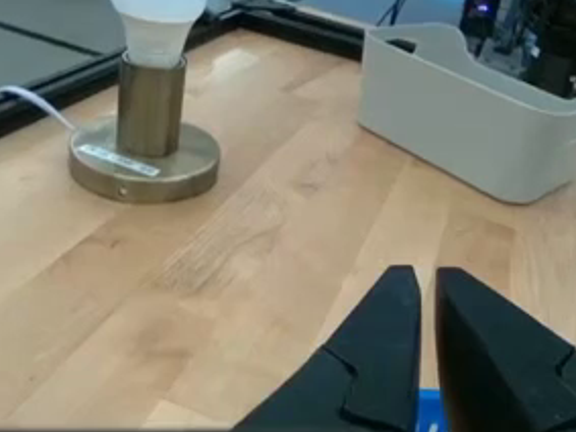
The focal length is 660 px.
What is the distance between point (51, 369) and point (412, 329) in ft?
0.83

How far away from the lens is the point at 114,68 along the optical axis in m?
0.58

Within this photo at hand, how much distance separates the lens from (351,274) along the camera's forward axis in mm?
394

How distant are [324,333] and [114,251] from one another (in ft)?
0.41

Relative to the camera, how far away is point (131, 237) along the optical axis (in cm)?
39.1

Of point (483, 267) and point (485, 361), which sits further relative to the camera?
point (483, 267)

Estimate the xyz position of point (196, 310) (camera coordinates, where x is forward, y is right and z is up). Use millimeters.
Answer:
(345, -45, -47)

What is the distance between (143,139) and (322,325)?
0.18m

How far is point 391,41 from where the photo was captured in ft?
2.01

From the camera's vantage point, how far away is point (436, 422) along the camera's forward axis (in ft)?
0.77

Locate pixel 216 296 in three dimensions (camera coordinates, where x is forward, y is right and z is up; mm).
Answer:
(357, -36, -42)

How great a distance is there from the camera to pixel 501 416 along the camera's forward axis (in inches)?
2.79

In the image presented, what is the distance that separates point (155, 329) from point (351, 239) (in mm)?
146

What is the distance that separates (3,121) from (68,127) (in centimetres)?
4.1

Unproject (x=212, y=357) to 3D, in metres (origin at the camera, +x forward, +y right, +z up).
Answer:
(0.319, -0.034, -0.066)

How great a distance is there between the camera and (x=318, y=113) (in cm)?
60.4

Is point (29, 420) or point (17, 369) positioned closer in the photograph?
point (29, 420)

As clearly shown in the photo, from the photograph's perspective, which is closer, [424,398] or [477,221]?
[424,398]

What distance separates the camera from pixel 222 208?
17.05 inches

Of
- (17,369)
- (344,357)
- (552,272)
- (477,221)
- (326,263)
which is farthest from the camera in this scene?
(477,221)

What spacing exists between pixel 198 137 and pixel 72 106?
0.384 feet

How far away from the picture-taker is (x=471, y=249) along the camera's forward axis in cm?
43.8

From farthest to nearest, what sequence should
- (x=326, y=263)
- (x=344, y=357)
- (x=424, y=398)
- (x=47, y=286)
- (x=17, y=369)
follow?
(x=326, y=263)
(x=47, y=286)
(x=17, y=369)
(x=424, y=398)
(x=344, y=357)
